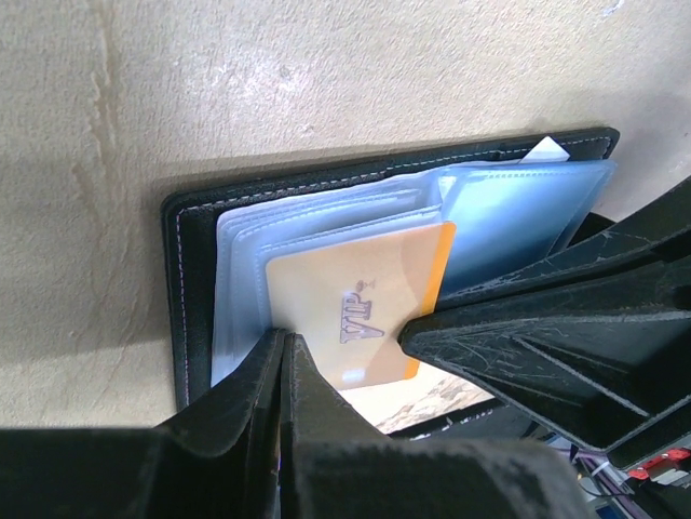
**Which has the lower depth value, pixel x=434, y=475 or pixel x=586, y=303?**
Pixel x=434, y=475 is closer.

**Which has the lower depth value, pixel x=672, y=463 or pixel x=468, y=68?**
Pixel x=468, y=68 is closer.

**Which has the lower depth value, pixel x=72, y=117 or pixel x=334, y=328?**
Pixel x=72, y=117 is closer.

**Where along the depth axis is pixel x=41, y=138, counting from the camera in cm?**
Close to 8.1 centimeters.

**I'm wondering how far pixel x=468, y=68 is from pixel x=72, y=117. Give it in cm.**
About 9.4 centimeters.

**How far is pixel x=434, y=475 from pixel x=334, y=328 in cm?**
Looks like 12.1 centimeters.

